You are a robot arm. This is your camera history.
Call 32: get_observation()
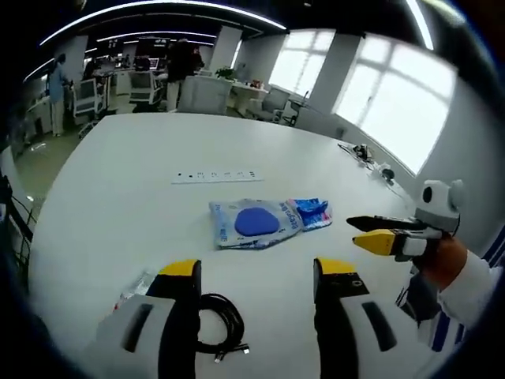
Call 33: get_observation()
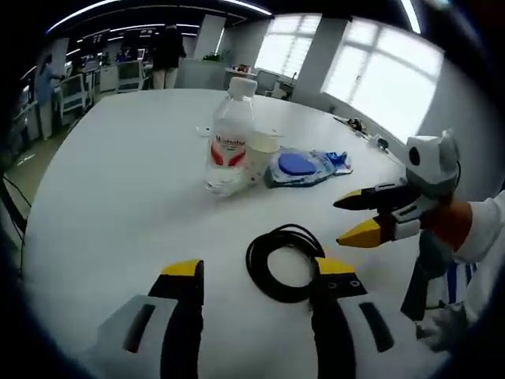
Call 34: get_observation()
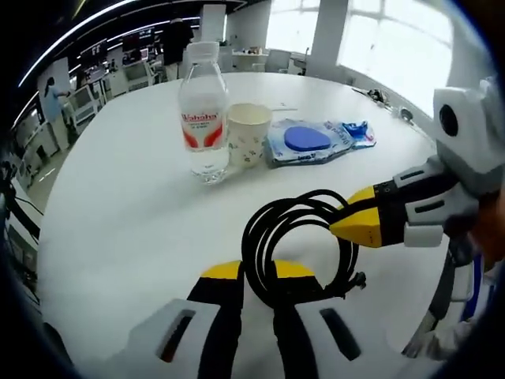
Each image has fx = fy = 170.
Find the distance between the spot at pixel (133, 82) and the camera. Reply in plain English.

The spot at pixel (133, 82) sits about 1.536 m away.

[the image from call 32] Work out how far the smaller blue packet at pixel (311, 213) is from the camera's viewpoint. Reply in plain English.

Roughly 0.455 m from the viewpoint.

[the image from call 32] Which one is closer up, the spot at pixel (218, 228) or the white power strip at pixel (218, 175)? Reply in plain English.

It looks like the spot at pixel (218, 228) is nearer.

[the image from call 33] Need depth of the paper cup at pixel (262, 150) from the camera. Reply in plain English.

Around 0.256 m.

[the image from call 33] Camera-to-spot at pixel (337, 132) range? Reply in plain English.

Its depth is about 0.890 m.

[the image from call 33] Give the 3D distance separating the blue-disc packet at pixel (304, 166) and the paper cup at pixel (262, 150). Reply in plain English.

The distance is about 0.168 m.

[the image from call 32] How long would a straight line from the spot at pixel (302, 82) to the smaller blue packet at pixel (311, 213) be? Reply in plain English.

Straight line: 3.565 m.

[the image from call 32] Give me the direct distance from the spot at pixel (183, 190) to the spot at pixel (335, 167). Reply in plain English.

Looks like 0.787 m.

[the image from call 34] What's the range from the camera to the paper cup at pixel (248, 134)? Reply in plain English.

I'd estimate 0.201 m.

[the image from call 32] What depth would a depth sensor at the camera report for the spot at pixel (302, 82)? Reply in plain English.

Its depth is about 2.995 m.

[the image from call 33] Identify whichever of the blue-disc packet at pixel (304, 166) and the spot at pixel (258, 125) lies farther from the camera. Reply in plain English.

The spot at pixel (258, 125), I'd say.

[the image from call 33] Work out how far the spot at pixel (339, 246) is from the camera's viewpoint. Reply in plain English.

Estimated at 0.246 m.

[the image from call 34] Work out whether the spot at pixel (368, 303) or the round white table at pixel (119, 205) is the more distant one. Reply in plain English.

The round white table at pixel (119, 205), I'd say.

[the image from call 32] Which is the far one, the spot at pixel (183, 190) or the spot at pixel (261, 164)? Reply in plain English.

My answer is the spot at pixel (261, 164).

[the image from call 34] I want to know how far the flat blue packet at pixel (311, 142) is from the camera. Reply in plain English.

Maybe 0.305 m.

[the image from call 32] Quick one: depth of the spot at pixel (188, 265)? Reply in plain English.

I'd say 0.093 m.

